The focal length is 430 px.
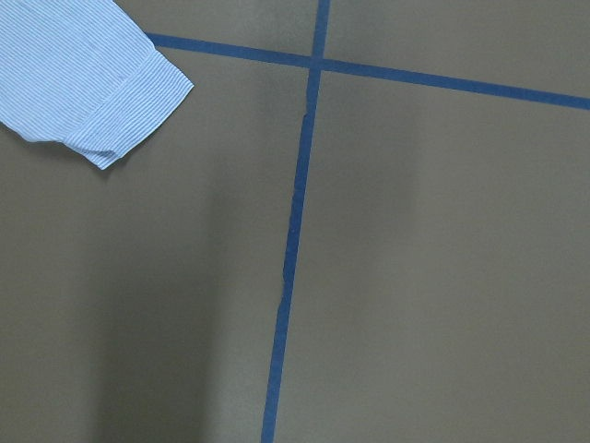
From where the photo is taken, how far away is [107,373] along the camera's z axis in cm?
33.6

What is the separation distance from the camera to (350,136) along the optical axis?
0.357 meters

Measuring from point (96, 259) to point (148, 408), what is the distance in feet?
0.409

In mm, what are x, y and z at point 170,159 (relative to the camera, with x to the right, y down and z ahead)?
(-103, -50, 348)

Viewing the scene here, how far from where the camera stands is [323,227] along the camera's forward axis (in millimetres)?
352

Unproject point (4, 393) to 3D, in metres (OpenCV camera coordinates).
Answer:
(-0.228, 0.135, 0.331)

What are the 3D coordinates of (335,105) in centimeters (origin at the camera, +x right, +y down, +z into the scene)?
(3.3, -9.6, 35.7)

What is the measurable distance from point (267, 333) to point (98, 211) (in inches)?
6.62

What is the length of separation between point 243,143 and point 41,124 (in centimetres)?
15.8

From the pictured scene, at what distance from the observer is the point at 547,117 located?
36.7 cm

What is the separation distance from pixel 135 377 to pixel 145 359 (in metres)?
0.015

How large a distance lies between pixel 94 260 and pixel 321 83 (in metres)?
0.235

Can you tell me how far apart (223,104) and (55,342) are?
0.232 metres

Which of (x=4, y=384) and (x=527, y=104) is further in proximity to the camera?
(x=527, y=104)

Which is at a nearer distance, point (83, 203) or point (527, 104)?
point (83, 203)

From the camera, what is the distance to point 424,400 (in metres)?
0.350

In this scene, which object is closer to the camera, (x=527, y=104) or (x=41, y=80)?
(x=41, y=80)

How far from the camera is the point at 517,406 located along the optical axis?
354 millimetres

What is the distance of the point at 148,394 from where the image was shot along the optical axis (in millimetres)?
337

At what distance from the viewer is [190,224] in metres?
0.346

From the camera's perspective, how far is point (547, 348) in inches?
14.08
